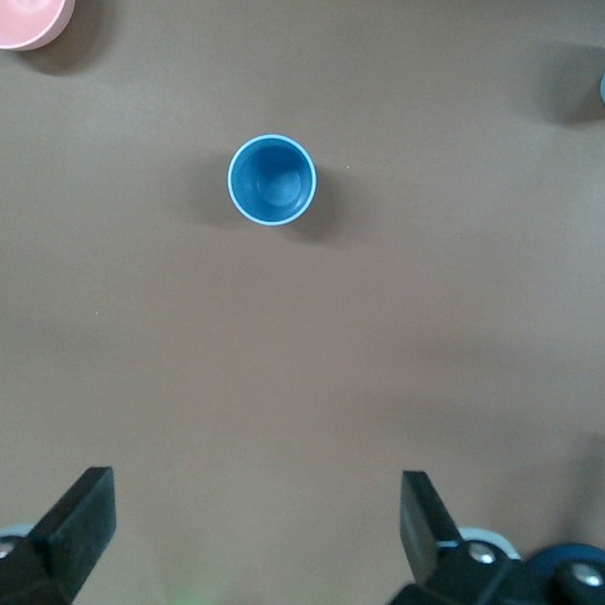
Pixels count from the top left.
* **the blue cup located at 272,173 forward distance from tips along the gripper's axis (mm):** 388
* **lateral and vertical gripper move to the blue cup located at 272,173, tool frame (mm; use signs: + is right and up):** (-9, 159)
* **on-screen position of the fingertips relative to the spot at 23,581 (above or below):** above
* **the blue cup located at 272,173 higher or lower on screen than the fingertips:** higher
